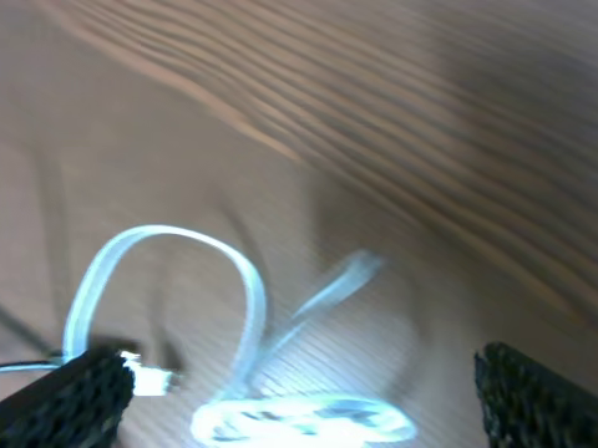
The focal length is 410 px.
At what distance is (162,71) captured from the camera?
0.260 m

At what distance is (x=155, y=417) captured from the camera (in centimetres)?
22.4

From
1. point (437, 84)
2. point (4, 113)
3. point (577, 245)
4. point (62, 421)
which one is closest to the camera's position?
point (62, 421)

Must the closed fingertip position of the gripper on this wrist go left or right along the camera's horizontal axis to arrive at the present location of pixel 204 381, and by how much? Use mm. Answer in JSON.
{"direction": "left", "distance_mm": 52}

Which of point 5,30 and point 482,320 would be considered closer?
point 482,320

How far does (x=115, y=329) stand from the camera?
0.777 ft

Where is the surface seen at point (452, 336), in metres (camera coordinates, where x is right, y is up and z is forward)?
(0.077, -0.057, 0.202)

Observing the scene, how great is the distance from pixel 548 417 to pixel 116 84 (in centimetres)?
28.4

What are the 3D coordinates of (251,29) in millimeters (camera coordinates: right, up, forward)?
(-30, 122, 253)

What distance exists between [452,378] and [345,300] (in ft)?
0.213

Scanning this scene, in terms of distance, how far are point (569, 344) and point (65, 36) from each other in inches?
14.12

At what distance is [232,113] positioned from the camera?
245 mm

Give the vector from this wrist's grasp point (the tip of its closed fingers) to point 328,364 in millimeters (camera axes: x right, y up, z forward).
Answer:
(15, -39, 116)

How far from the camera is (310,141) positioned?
0.233 metres

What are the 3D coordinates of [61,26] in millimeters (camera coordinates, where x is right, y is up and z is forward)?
(-166, 138, 282)

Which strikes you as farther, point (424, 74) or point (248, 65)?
point (248, 65)

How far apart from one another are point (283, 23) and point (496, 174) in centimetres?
15.5

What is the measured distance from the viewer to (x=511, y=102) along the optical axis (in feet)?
0.707

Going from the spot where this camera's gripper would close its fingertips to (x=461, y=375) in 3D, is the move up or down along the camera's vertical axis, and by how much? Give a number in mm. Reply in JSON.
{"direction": "down", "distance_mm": 41}

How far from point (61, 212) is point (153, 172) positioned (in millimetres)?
67

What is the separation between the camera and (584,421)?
0.062 meters

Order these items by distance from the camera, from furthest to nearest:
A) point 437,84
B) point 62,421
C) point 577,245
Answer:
point 437,84 → point 577,245 → point 62,421

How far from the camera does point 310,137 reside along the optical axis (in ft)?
0.765

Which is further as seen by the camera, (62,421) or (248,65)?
(248,65)

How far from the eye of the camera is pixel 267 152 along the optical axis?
0.237m

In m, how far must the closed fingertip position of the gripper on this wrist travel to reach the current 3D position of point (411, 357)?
0.127

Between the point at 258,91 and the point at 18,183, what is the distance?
0.171 metres
